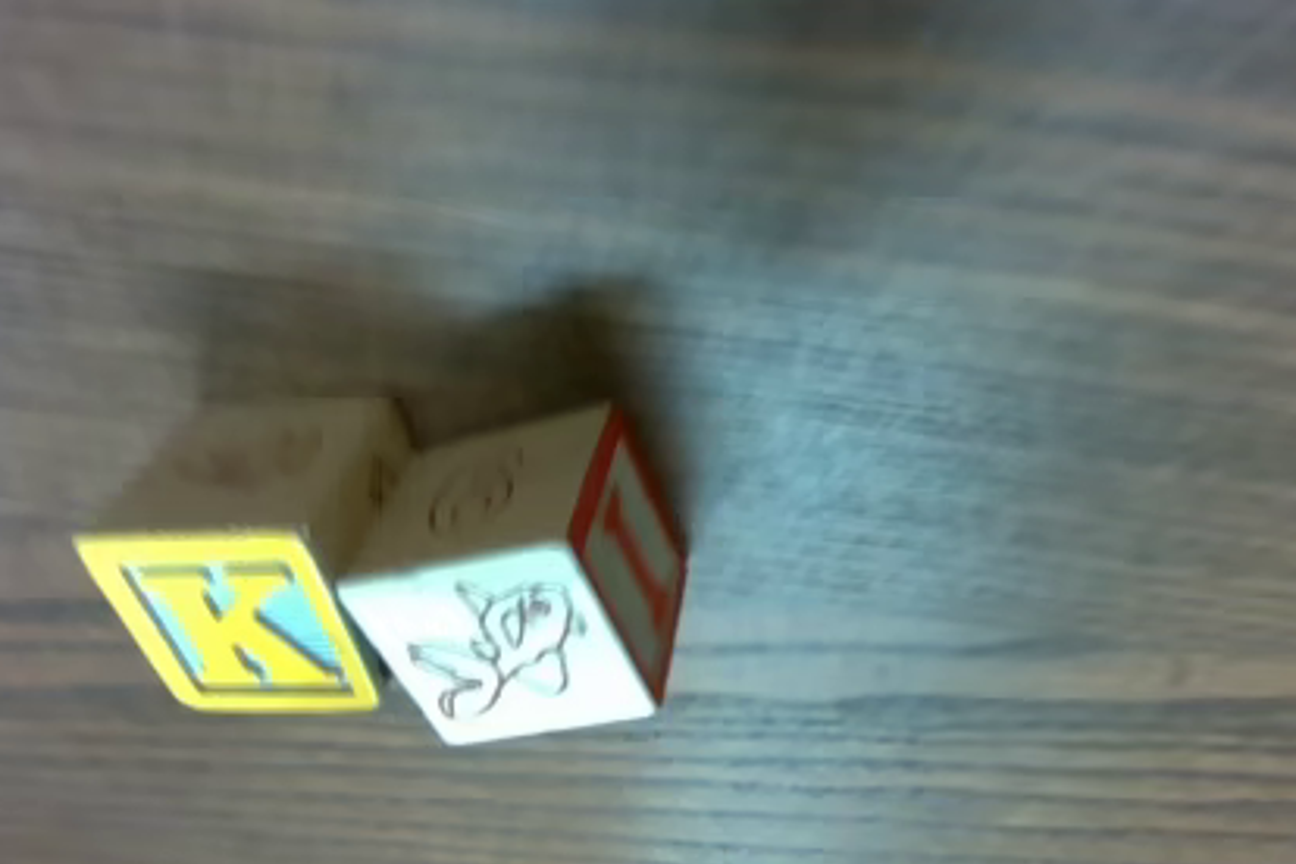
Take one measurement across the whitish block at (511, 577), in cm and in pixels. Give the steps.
True size ≈ 3.9 cm
Edges: (475, 437), (551, 731)
Apparent size = √((551 − 475)² + (731 − 437)²) = 304 px
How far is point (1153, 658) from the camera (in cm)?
15.2
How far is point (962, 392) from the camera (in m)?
0.126
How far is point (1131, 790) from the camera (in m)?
0.172
